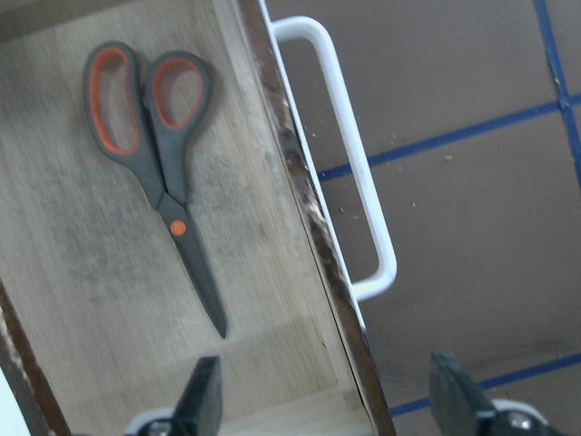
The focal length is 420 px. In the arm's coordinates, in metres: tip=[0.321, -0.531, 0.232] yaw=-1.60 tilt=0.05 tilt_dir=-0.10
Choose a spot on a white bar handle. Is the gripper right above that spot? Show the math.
White bar handle: pixel (293, 27)
Going straight down, the gripper lands at: (311, 298)
Gap right in the image ≈ -0.009 m
Gap up in the image ≈ 0.158 m
Image right, in the arm's axes = (cos(yaw), sin(yaw)) = (cos(-1.60), sin(-1.60)) = (-0.029, -1.000)
Image up, in the arm's axes = (-sin(yaw), cos(yaw)) = (1.000, -0.029)
Move = gap right × image right + gap up × image up = -0.009 × (-0.029, -1.000) + 0.158 × (1.000, -0.029) = (0.158, 0.004) m
Goal = tip + move = (0.321, -0.531) + (0.158, 0.004) = (0.479, -0.527) m
Distance to move = √(0.158² + 0.004²) = 0.158 m
Lined up (within 0.02 m)? 0.158 ≥ 0.02, so no
